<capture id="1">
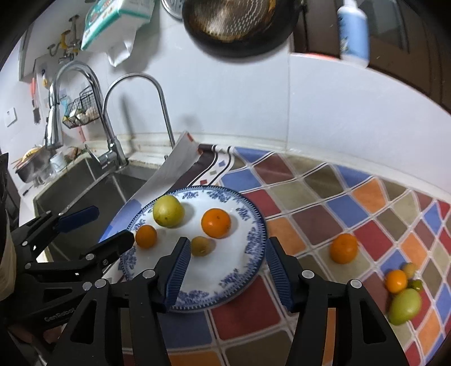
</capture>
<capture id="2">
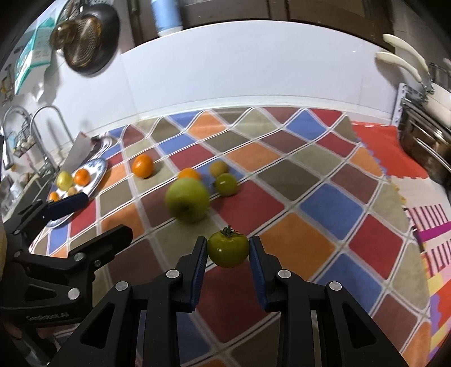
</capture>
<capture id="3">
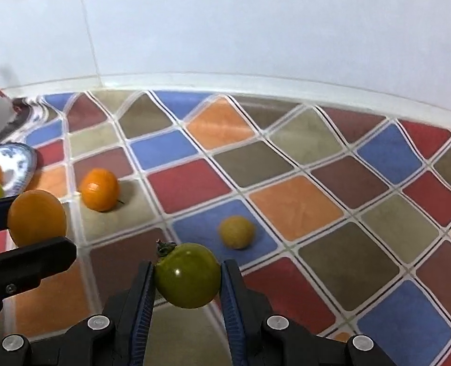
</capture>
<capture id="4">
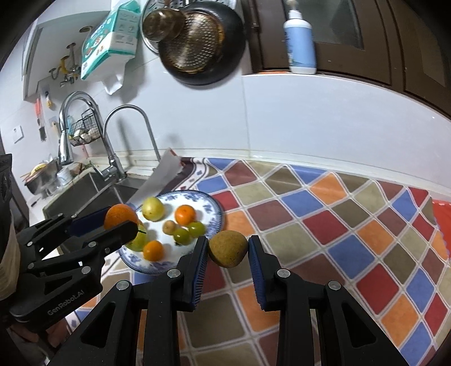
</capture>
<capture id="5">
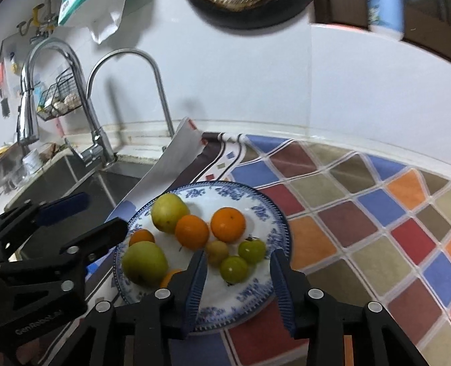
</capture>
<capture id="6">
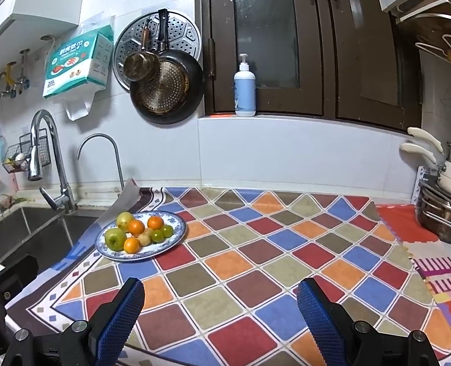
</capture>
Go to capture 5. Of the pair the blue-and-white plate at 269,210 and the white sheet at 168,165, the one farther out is the white sheet.
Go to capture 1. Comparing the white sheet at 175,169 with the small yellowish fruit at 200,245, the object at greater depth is the white sheet.
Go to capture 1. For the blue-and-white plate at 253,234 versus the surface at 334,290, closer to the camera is the surface at 334,290.
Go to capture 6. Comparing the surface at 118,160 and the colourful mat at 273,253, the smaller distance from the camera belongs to the colourful mat at 273,253.
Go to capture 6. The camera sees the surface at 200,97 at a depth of 24 in.
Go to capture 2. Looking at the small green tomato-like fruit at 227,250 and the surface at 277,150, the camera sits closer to the small green tomato-like fruit at 227,250.
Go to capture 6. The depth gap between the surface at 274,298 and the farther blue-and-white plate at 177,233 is 7 in.
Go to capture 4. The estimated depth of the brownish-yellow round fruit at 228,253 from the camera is 4 in.
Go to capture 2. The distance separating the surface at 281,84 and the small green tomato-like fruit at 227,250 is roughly 15 in.
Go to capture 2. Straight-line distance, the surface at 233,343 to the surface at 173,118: 17 in.
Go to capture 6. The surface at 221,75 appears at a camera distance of 25 in.
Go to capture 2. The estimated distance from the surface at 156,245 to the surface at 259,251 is 5 in.
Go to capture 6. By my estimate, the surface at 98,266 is 15 in from the camera.
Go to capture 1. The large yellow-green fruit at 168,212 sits 9 in from the camera.
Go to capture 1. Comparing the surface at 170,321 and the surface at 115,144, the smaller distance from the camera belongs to the surface at 170,321.
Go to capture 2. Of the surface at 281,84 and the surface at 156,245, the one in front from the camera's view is the surface at 156,245.
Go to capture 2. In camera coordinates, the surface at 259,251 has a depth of 4 in.
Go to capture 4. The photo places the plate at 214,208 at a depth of 13 in.
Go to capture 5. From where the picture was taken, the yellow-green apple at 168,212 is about 9 in away.
